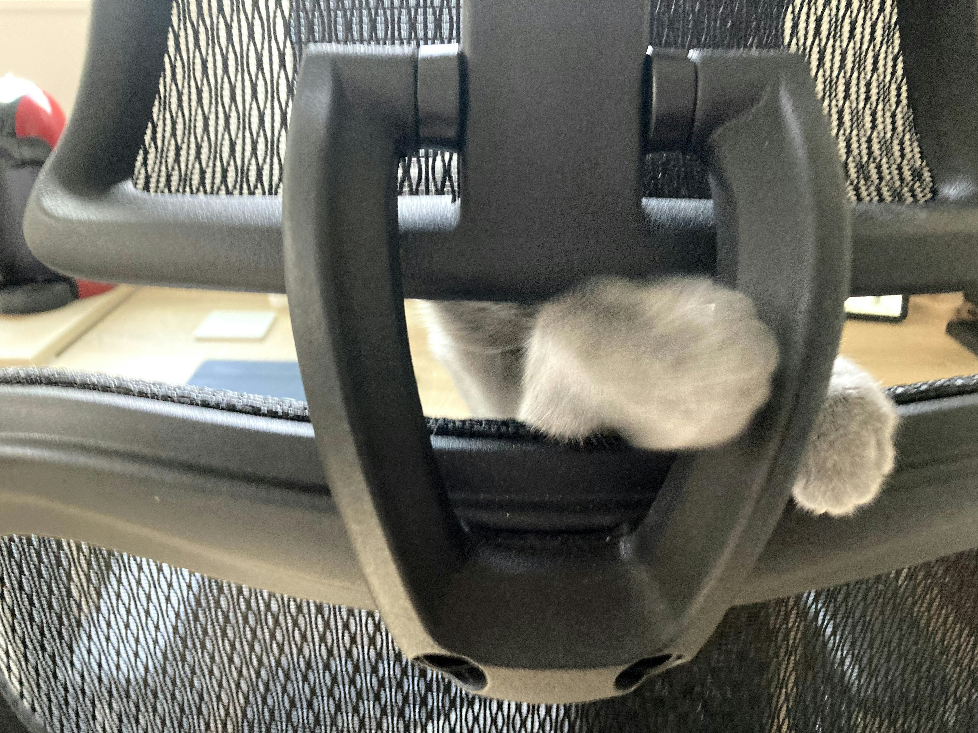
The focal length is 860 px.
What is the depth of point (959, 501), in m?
0.250
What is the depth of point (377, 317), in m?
0.218
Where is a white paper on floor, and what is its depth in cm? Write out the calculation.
Pixel: (235, 325)
Endpoints: (194, 331), (274, 321)
Span in pixels = √((274 − 194)² + (331 − 321)²) = 81 px
Actual span ≈ 7.0 cm
Distance = focal length × actual span ÷ span in pixels = 860 × 7.0 ÷ 81 = 74.3 cm
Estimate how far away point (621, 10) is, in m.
0.214
